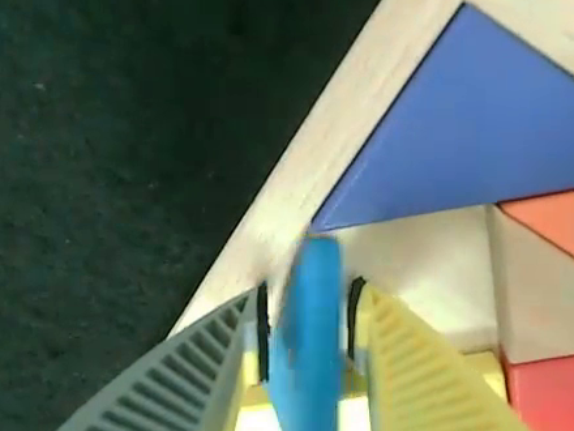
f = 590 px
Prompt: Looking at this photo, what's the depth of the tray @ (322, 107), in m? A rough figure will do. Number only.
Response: 0.12

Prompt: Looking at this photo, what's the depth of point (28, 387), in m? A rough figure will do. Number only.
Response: 0.15

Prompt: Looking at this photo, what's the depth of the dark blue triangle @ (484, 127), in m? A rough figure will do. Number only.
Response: 0.11

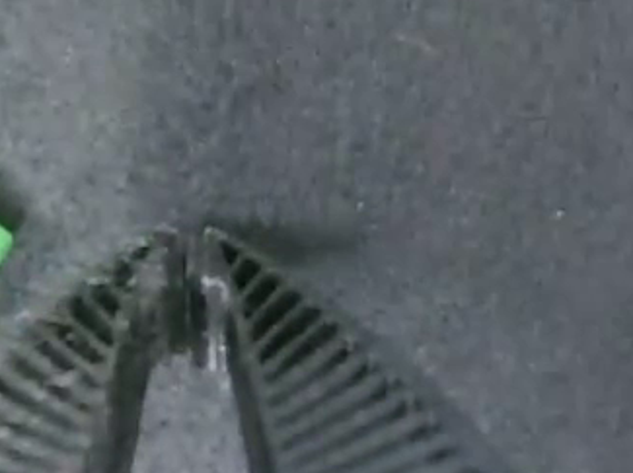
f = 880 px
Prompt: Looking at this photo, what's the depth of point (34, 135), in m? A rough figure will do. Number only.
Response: 0.12

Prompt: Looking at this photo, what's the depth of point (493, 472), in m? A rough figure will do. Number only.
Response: 0.09

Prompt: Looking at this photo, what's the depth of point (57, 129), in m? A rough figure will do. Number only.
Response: 0.12

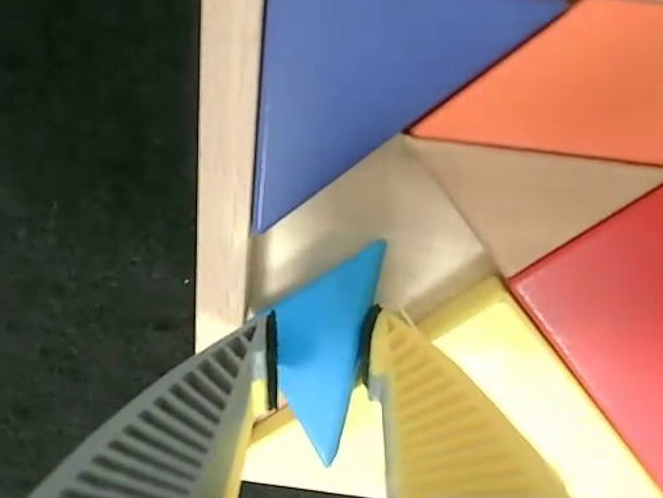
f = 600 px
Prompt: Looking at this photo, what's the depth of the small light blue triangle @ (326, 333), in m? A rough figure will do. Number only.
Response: 0.13

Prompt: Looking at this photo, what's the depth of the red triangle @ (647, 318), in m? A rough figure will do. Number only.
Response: 0.13

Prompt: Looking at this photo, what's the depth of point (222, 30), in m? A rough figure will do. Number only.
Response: 0.11

